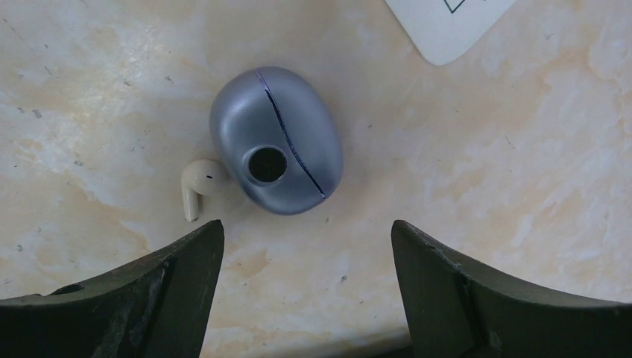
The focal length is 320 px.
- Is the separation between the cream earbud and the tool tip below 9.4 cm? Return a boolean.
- true
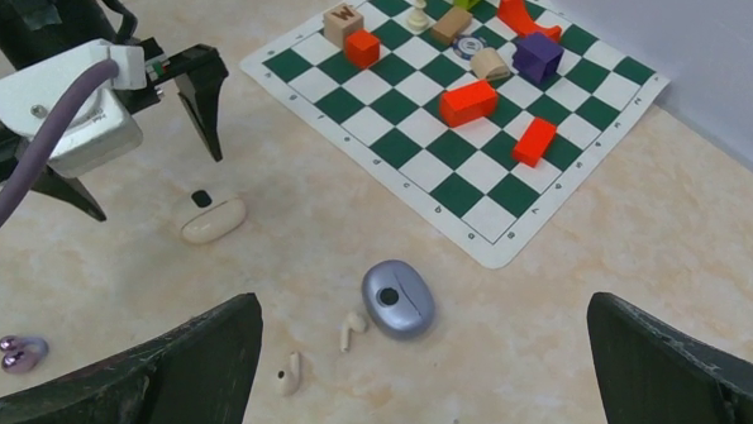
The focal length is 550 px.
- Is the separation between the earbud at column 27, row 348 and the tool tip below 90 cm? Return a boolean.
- true
